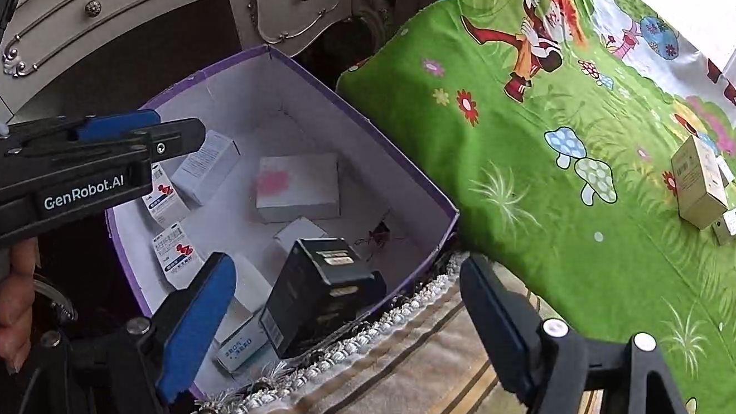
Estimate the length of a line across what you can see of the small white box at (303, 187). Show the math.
True span ≈ 8.9 cm
Endpoints: (256, 190), (338, 185)
Span in pixels = √((338 − 256)² + (190 − 185)²) = 82 px
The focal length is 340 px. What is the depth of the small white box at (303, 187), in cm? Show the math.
Distance from the camera = focal length × true span ÷ span in pixels = 340 × 8.9 ÷ 82 = 36.9 cm
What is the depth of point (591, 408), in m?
0.120
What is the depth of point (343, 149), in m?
0.376
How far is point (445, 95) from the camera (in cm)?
30.3
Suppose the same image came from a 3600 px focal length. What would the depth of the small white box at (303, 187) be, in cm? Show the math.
Distance from the camera = focal length × true span ÷ span in pixels = 3600 × 8.9 ÷ 82 = 390.7 cm
